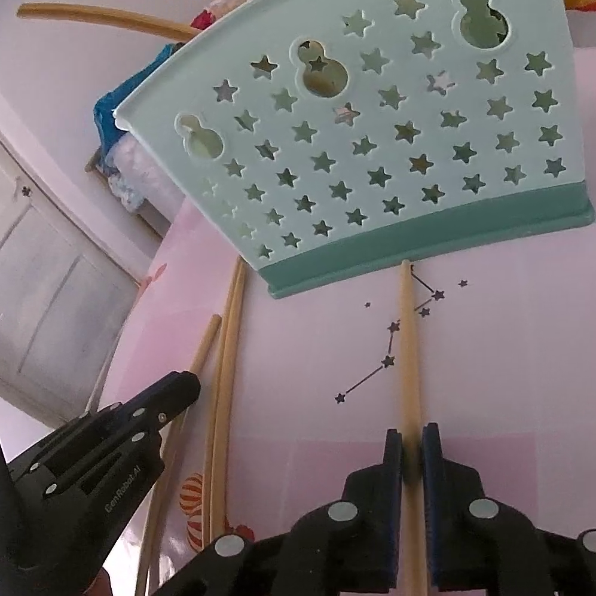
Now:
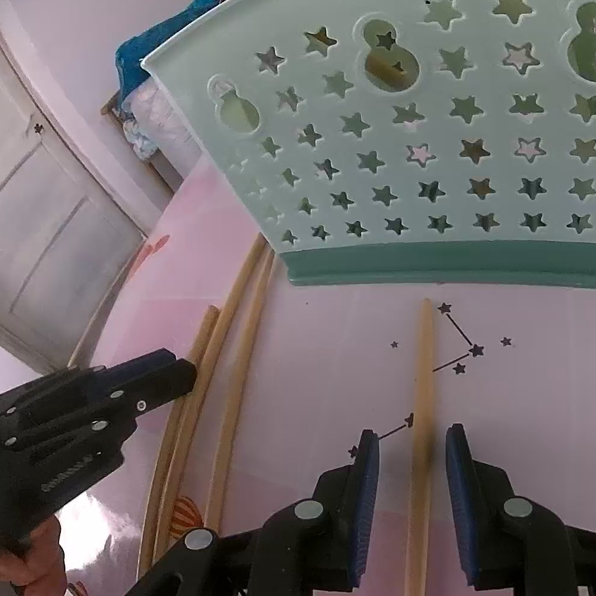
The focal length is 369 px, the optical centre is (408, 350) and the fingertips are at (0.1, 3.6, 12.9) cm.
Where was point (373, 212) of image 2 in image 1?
[334, 209]
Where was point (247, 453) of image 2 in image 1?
[248, 445]
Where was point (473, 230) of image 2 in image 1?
[424, 205]
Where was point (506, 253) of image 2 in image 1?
[458, 220]
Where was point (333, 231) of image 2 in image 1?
[303, 235]
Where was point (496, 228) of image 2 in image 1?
[443, 197]
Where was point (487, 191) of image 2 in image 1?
[426, 165]
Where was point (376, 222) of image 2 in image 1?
[338, 218]
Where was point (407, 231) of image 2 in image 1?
[366, 219]
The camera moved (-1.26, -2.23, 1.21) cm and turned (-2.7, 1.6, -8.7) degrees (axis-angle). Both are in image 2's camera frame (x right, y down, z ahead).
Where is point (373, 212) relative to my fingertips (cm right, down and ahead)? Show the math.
Match in image 1: (334, 209)
Lens distortion: too large to triangulate
Depth by eye: about 14.0 cm
Right of the camera: about -1.4 cm
Down from the camera: about -5.5 cm
Offset = (right, down, depth) - fingertips = (-1.4, -5.5, 14.0) - (0.1, 3.6, 12.9) = (-1.5, -9.1, 1.1) cm
Between the fingers? no
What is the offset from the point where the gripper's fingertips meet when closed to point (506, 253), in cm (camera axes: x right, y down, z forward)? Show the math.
Match in image 1: (458, 220)
Lens distortion: small
With the camera's turn undone = (458, 220) rotated by (2.7, -1.6, 8.7) degrees = (469, 209)
Disparity in y = 209 - 253 = -44 px
Pixels from centre = 209 - 350 = -141 px
Depth = (focal length * move down - pixels from centre * move ahead) / disparity = (369 * (-2.23) - (-141) * 1.21) / (-44) = (-822.87 - (-170.61)) / (-44) = -652.26 / (-44) = 14.8 cm
Right of the camera: about 4.1 cm
Down from the camera: about -4.1 cm
Offset = (right, down, depth) - fingertips = (4.1, -4.1, 14.8) - (0.1, 3.6, 12.9) = (4.0, -7.7, 1.9) cm
Between the fingers? no
